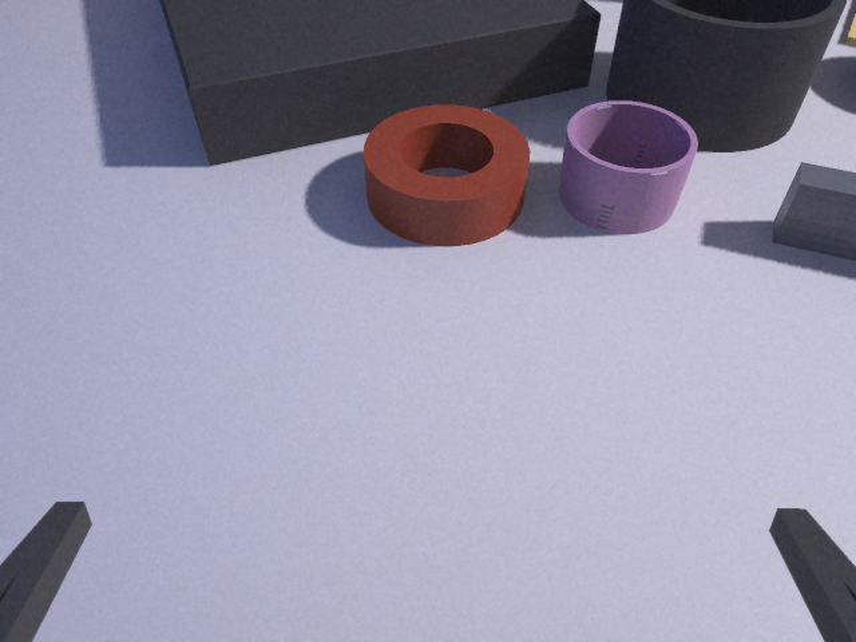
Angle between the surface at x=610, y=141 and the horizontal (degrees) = 88°
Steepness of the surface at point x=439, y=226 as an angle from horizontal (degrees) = 90°
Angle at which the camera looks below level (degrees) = 48°
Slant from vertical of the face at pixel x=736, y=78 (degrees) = 0°
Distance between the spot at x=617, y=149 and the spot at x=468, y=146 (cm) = 5.5 centimetres
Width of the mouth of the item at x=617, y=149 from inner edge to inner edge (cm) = 3.8 centimetres
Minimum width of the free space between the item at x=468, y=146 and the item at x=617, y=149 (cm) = 1.2 centimetres
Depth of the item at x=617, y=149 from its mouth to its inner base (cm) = 2.4 centimetres
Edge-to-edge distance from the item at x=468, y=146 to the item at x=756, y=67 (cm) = 5.9 centimetres
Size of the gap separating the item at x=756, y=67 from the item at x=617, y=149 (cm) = 2.1 centimetres
